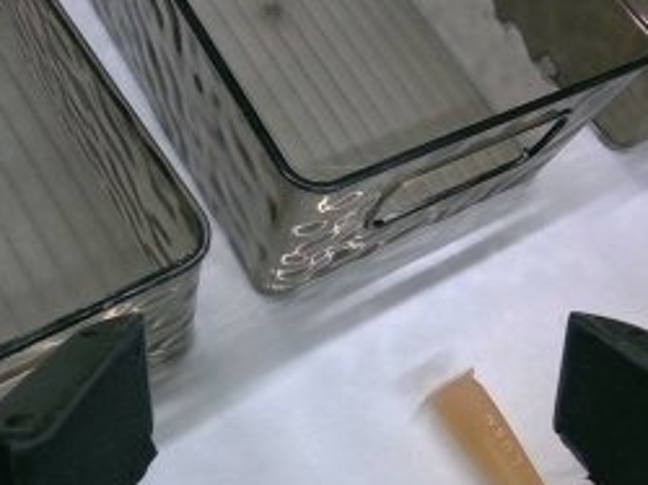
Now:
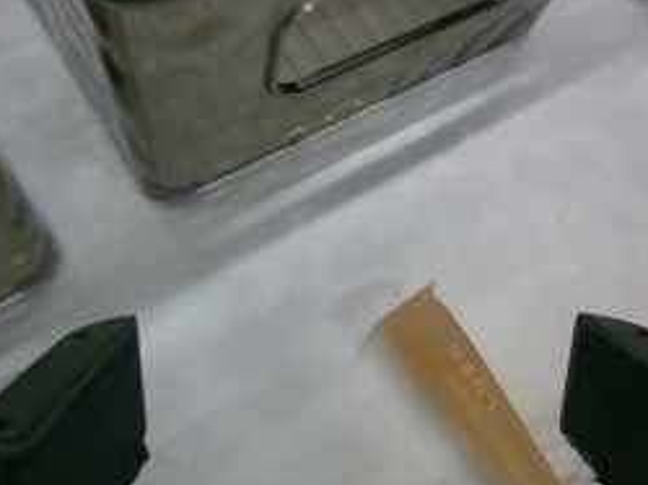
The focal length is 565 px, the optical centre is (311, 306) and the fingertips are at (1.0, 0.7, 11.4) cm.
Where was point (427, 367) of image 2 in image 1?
[467, 431]
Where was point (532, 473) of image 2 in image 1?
out of view
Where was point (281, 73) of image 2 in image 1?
[377, 216]
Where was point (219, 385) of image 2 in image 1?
[309, 438]
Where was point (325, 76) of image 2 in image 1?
[401, 215]
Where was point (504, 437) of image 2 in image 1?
out of view
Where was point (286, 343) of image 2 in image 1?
[360, 408]
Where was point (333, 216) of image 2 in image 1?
[393, 312]
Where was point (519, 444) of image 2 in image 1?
out of view
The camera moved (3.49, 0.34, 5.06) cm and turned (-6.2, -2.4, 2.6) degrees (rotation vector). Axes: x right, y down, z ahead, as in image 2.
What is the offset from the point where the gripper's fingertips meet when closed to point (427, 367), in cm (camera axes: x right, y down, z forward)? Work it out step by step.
In image 1: (467, 431)
Lens distortion: small
Corrected for the turn = (467, 431) rotated by (6.2, 2.4, -2.6) degrees = (494, 362)
Disparity in x = 494 - 427 = 67 px
Pixels from centre = 494 - 311 = 183 px
Depth = (focal length × move right - pixels from centre × move ahead) / disparity = (565 × 3.49 - 183 × 5.06) / 67 = (1971.85 - 925.98) / 67 = 1045.87 / 67 = 15.6 cm
Right of the camera = (x - centre x) × depth / focal length = (427 - 311) × 15.6 / 565 = 3.2 cm
Down from the camera = (y - centre y) × depth / focal length = (367 - 306) × 15.6 / 565 = 1.7 cm
From the fingertips = (right, down, depth) - fingertips = (3.2, 1.7, 15.6) - (1.0, 0.7, 11.4) = (2.2, 1.0, 4.2) cm
Is that point where the fingertips would close? no
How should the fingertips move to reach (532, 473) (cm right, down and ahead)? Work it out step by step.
In image 1: out of view, so can't triangulate
Depth by eye ≈ 14.9 cm
Right of the camera = (x - centre x) × depth / focal length = (532 - 311) × 14.9 / 565 = 5.8 cm
Down from the camera = (y - centre y) × depth / focal length = (473 - 306) × 14.9 / 565 = 4.4 cm
From the fingertips = (right, down, depth) - fingertips = (5.8, 4.4, 14.9) - (1.0, 0.7, 11.4) = (4.8, 3.7, 3.5) cm
Is that point where the fingertips would close? no
